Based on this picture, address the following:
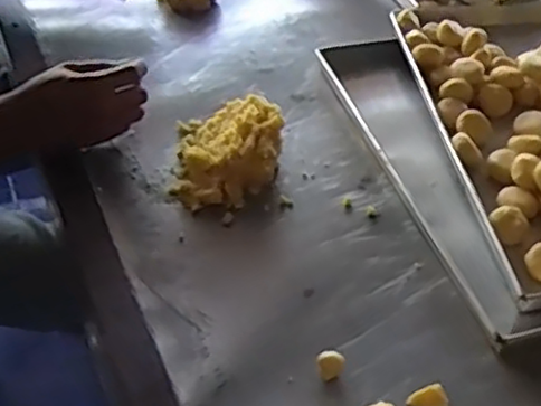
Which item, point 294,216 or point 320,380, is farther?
point 294,216

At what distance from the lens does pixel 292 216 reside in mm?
777

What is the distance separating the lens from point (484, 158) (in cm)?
78.3

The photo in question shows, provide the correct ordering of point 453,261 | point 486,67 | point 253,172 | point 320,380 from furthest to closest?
1. point 486,67
2. point 253,172
3. point 453,261
4. point 320,380

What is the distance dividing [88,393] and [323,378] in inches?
36.05

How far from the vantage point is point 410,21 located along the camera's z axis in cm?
96.1

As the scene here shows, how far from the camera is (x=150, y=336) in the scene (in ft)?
2.15

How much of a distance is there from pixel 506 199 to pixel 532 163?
49 mm

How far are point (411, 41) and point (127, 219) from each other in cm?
40.7

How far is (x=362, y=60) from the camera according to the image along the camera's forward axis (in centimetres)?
97.6

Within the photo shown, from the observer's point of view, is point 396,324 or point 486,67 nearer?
point 396,324

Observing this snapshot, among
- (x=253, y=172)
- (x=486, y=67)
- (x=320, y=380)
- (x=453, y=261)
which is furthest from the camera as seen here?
(x=486, y=67)

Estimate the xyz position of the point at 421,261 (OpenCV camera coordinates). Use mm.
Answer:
(147, 56, 725)

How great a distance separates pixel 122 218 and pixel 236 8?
0.44m

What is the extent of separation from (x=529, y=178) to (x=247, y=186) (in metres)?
0.29

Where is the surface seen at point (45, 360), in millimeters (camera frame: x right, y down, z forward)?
(-395, 285, 1488)

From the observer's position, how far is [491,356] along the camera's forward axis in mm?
638

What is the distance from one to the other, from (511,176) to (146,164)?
0.38 metres

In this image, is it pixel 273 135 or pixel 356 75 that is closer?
pixel 273 135

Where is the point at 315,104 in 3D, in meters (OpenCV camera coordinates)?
(0.057, -0.119, 0.921)

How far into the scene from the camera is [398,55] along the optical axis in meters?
0.97

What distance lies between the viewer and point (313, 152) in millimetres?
850

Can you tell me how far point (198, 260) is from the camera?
0.74 metres
